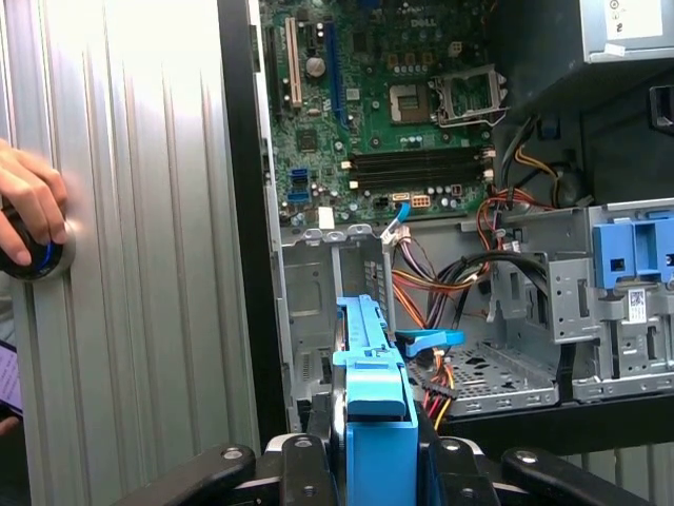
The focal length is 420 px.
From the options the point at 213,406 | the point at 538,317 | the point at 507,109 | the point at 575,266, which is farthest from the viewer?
the point at 213,406

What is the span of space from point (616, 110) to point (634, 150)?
48mm

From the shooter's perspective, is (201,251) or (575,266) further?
(201,251)

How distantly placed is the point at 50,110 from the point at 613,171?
0.583 meters

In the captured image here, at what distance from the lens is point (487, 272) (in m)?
0.414

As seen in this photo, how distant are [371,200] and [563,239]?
0.604 feet

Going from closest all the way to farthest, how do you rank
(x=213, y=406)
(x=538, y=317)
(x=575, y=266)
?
1. (x=575, y=266)
2. (x=538, y=317)
3. (x=213, y=406)

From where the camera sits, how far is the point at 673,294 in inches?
12.07

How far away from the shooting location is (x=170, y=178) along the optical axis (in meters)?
0.440

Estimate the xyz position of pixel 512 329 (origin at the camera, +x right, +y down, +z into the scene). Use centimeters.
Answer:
(18.4, 7.4, 43.5)

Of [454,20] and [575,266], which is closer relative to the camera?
[575,266]

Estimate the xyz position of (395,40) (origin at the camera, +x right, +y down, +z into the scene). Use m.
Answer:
(0.061, -0.228, 0.433)

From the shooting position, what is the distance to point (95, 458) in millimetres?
434

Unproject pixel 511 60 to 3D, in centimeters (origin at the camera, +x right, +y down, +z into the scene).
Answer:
(17.0, -19.3, 40.2)

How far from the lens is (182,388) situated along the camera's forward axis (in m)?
0.442

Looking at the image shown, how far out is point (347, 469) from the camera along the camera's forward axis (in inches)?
4.47

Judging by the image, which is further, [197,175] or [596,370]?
[197,175]

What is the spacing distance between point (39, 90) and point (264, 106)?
1.020 feet

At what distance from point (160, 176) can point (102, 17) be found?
177mm

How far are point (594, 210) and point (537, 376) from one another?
0.446ft

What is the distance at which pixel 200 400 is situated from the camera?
0.444 m

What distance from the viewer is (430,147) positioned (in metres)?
0.438

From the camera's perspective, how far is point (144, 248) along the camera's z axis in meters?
0.440
